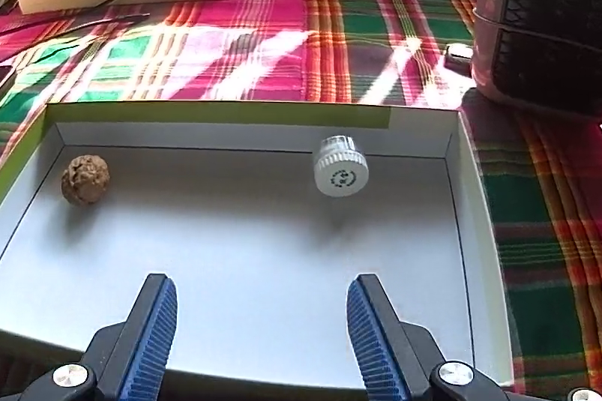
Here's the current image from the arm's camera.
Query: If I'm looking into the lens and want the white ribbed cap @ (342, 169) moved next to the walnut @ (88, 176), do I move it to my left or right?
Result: right
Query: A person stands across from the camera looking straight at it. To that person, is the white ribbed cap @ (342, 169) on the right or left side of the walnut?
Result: left
